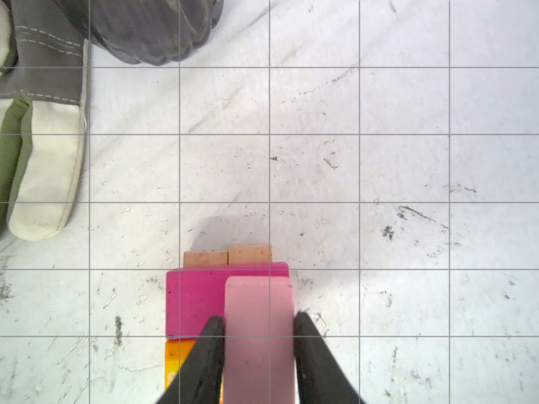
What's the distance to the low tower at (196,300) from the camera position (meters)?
0.11 meters
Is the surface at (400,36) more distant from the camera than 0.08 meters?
yes
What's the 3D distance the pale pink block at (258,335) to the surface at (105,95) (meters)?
0.17 meters
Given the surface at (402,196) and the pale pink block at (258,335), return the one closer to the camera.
the pale pink block at (258,335)
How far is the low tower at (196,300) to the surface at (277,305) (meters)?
0.04 meters
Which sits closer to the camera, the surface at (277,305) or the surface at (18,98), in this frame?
the surface at (277,305)
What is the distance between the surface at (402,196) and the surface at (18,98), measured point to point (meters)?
0.24 meters
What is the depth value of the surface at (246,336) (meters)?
0.09 meters
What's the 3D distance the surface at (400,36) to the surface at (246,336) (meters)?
0.21 meters
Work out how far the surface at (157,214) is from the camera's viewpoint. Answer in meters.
0.14 meters
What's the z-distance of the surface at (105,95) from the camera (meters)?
0.14 meters
